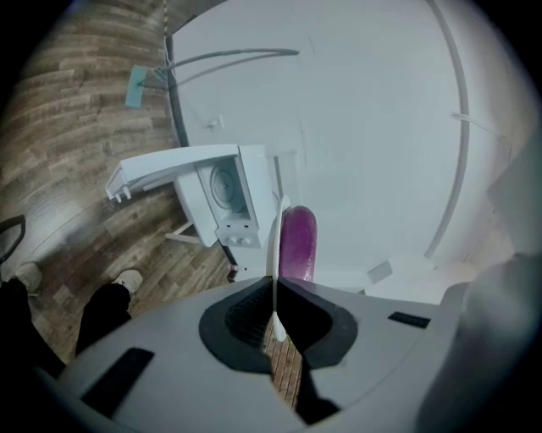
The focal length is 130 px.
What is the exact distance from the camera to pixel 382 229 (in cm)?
77.7

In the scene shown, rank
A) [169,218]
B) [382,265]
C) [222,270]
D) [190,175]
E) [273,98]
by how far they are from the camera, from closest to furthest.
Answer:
[190,175] → [273,98] → [169,218] → [382,265] → [222,270]

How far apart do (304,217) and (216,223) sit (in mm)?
597

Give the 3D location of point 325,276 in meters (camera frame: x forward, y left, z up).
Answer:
(1.089, -0.506, -0.574)

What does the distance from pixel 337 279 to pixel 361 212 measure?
2.203 ft

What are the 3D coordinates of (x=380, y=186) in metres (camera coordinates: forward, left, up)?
(0.647, -0.678, 0.182)

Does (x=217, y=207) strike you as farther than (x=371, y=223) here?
No

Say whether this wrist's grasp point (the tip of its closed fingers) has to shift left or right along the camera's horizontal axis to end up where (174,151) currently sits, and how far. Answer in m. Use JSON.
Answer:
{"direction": "left", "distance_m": 0.191}

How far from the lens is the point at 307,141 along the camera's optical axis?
64.3 cm

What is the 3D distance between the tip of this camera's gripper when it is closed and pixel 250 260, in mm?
1272

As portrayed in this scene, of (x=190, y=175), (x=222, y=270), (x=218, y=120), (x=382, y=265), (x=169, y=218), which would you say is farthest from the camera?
(x=222, y=270)

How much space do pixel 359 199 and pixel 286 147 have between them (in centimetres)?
55.8

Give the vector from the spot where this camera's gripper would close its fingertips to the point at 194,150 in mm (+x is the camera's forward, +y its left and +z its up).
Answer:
(129, 179, 196)

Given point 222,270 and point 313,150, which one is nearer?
point 313,150

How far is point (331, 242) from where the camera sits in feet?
3.065

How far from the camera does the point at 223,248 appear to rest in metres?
1.292

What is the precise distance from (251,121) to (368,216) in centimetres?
97.6

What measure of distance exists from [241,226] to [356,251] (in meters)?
0.943

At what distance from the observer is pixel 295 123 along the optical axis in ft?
1.996

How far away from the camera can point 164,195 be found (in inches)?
28.53

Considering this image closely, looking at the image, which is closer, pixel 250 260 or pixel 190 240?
pixel 190 240

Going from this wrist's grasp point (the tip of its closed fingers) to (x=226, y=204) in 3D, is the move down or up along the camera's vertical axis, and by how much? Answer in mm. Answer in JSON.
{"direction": "up", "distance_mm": 115}

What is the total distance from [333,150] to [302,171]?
0.214m

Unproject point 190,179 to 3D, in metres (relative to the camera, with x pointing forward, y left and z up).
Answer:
(0.496, 0.355, 0.158)

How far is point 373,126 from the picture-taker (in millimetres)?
502

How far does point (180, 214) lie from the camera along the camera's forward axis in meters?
0.853

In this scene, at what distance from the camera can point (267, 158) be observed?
71.8cm
